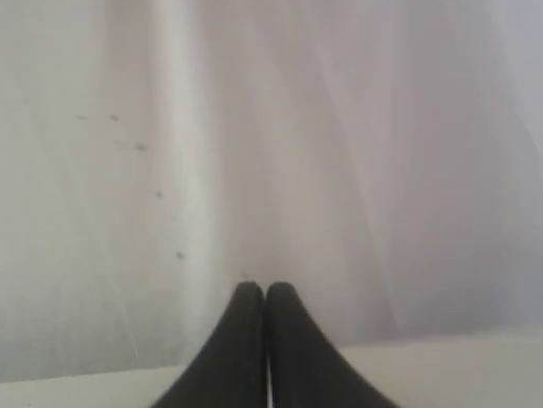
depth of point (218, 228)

about 681 millimeters

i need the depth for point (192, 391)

about 77 millimeters

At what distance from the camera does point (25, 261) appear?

about 794 millimeters

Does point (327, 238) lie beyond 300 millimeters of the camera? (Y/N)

Y

